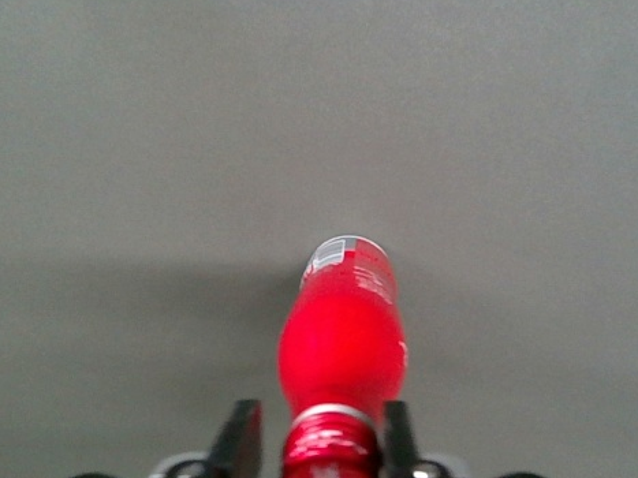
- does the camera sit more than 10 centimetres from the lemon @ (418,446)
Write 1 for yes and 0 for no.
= No lemon in this image.
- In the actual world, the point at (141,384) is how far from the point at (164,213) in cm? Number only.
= 11.0
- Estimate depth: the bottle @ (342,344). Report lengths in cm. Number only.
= 16.5
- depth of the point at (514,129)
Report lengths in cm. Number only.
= 29.3
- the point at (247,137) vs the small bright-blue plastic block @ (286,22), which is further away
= No small bright-blue plastic block in view.
